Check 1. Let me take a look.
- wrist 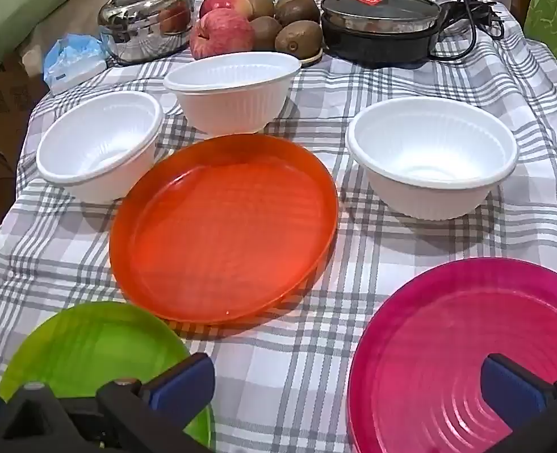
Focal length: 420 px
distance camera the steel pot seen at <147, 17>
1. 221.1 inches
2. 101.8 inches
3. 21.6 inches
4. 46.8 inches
3. 21.6 inches
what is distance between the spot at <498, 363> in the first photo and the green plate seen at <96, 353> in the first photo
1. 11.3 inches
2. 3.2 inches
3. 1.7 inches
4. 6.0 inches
1. 11.3 inches
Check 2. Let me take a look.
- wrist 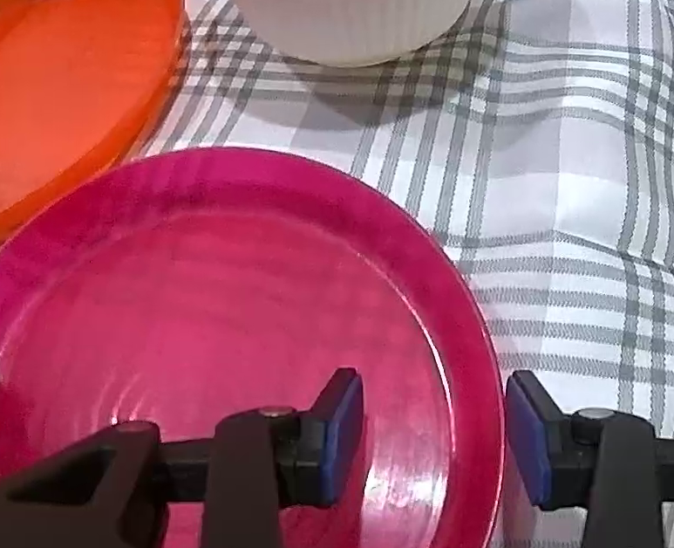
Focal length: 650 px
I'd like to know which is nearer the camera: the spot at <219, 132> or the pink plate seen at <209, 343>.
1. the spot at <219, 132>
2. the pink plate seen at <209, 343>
2. the pink plate seen at <209, 343>
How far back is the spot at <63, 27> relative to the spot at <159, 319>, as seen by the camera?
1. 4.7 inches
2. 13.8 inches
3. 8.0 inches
1. 4.7 inches
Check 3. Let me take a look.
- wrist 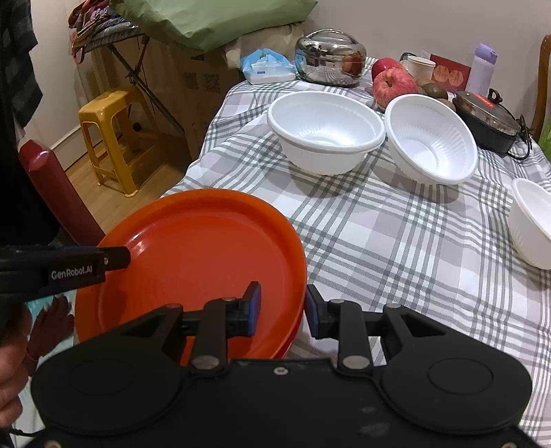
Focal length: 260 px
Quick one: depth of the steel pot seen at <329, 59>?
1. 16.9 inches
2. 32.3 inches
1. 16.9 inches
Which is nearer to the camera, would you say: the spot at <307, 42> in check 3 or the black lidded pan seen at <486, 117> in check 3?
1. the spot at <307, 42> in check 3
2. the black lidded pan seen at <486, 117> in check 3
2. the black lidded pan seen at <486, 117> in check 3
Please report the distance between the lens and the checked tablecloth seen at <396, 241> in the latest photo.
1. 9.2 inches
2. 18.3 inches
1. 9.2 inches
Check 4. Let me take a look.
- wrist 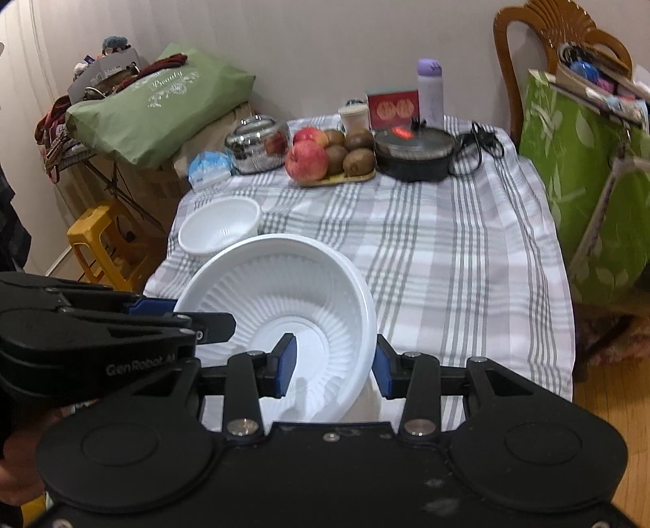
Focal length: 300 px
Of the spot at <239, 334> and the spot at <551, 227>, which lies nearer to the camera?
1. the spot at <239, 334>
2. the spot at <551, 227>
1. the spot at <239, 334>
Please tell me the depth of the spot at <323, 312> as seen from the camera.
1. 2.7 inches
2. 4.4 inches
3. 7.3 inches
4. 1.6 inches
3. 7.3 inches
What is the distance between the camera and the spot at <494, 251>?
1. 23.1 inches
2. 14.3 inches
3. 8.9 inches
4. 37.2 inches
2. 14.3 inches
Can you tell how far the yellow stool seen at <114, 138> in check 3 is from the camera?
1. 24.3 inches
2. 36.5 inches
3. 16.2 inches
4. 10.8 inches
2. 36.5 inches
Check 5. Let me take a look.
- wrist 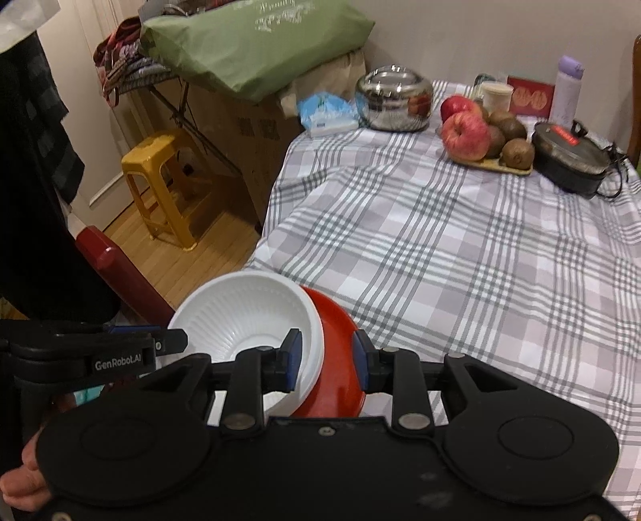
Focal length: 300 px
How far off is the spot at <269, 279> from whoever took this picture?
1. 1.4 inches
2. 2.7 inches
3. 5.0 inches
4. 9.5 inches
4. 9.5 inches
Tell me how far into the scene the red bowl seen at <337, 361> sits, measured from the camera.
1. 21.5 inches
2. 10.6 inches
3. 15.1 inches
2. 10.6 inches
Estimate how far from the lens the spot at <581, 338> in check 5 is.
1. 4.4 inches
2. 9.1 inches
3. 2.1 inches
2. 9.1 inches
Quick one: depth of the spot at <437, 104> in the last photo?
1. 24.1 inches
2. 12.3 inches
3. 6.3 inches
1. 24.1 inches
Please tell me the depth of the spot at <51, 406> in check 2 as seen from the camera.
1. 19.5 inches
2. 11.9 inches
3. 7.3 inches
3. 7.3 inches
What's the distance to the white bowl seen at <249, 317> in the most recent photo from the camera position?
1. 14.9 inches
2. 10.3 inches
2. 10.3 inches
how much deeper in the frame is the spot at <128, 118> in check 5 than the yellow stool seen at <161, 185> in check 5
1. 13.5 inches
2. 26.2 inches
1. 13.5 inches
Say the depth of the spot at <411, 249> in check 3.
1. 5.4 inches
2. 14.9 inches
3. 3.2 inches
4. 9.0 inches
4. 9.0 inches
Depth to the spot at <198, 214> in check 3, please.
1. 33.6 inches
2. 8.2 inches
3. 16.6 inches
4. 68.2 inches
2. 8.2 inches
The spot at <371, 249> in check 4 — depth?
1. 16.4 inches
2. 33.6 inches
1. 16.4 inches
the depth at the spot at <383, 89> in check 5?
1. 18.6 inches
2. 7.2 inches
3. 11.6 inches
1. 18.6 inches
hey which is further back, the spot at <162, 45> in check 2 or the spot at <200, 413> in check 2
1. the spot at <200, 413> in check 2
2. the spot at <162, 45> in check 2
2. the spot at <162, 45> in check 2
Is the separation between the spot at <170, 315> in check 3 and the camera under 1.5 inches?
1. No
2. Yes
1. No
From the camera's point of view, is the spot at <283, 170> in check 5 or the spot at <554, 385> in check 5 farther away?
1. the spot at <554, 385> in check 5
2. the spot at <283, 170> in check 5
2. the spot at <283, 170> in check 5
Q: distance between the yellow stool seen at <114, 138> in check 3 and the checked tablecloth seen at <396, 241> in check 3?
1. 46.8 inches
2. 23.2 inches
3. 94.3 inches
1. 46.8 inches
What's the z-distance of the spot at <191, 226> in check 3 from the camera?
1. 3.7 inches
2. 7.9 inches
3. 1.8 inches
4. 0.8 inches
2. 7.9 inches
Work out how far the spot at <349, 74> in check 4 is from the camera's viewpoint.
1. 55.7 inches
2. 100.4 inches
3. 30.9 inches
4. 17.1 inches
3. 30.9 inches
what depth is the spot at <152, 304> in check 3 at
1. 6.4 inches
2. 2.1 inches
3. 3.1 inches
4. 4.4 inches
1. 6.4 inches
